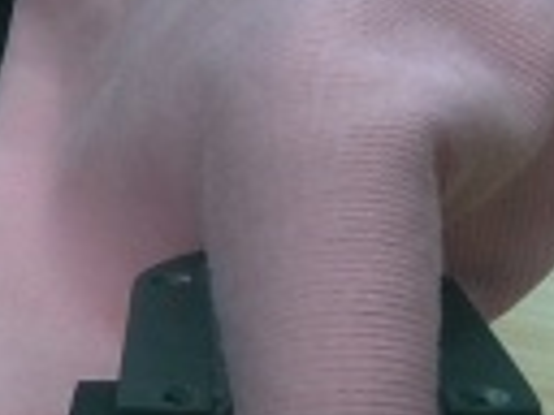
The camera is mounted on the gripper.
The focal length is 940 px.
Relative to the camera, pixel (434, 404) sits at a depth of 7.7cm.
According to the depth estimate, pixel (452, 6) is 8.9cm from the camera.
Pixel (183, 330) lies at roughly 8.6cm from the camera.
